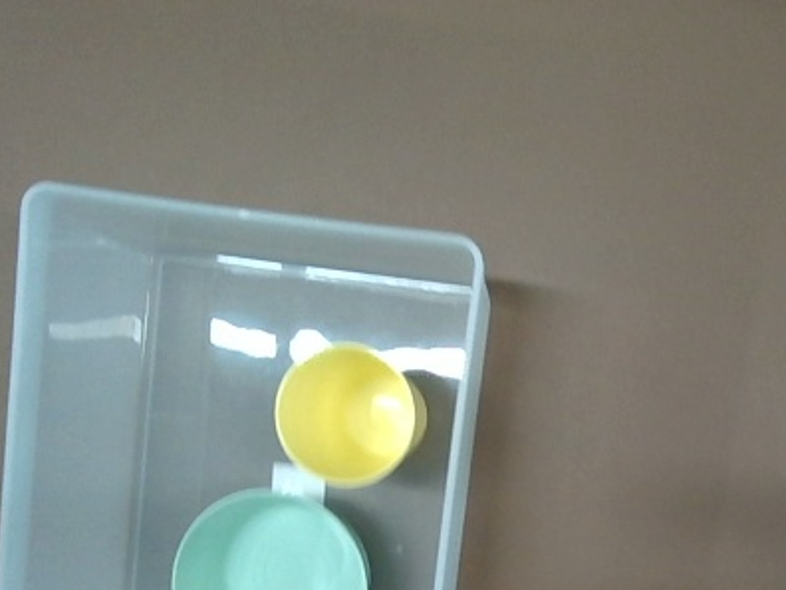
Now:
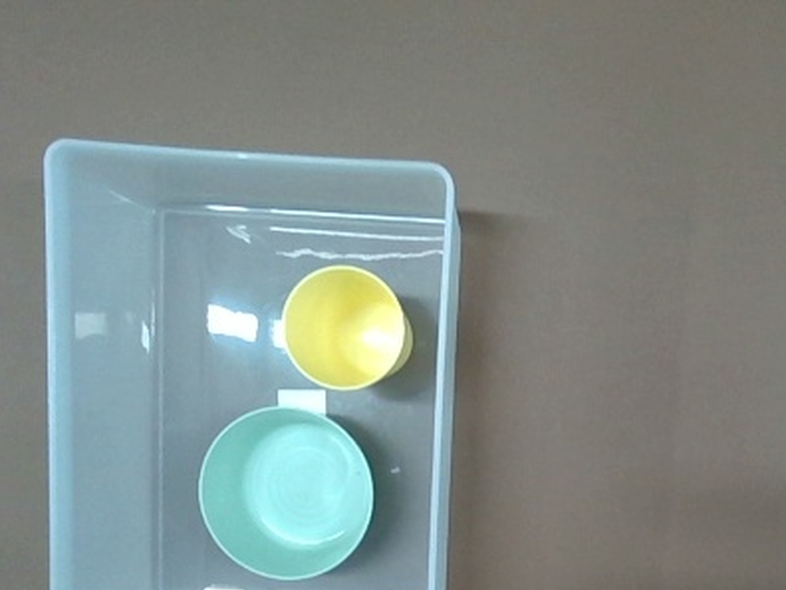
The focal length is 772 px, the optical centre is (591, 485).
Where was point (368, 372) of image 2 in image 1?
[372, 463]
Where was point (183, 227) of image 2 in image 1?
[184, 276]
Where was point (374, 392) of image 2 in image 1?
[377, 481]
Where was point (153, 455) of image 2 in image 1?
[130, 526]
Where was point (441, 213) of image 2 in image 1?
[468, 284]
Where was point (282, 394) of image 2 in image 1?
[278, 472]
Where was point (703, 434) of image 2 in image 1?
[747, 548]
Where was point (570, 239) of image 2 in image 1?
[613, 319]
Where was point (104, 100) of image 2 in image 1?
[107, 133]
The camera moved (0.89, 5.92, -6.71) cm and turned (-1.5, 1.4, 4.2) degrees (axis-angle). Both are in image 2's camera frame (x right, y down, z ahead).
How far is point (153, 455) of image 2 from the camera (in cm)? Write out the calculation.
Match in image 1: (130, 526)
Lens distortion: small
With the camera's turn undone = (130, 526) rotated by (1.5, -1.4, -4.2) degrees = (108, 541)
Parallax in y = 541 - 455 = 86 px
Pixels from centre = 541 - 485 = 56 px
Depth = (focal length * move down - pixels from centre * move ahead) / parallax = (772 * 5.92 - 56 * (-6.71)) / 86 = (4570.24 - (-375.76)) / 86 = 4946 / 86 = 57.5 cm
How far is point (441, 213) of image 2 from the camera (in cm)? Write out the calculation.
Match in image 1: (468, 284)
Lens distortion: small
With the camera's turn undone = (468, 284) rotated by (1.5, -1.4, -4.2) degrees = (432, 272)
Parallax in y = 272 - 213 = 59 px
Pixels from centre = 272 - 485 = -213 px
Depth = (focal length * move down - pixels from centre * move ahead) / parallax = (772 * 5.92 - (-213) * (-6.71)) / 59 = (4570.24 - 1429.23) / 59 = 3141.01 / 59 = 53.2 cm
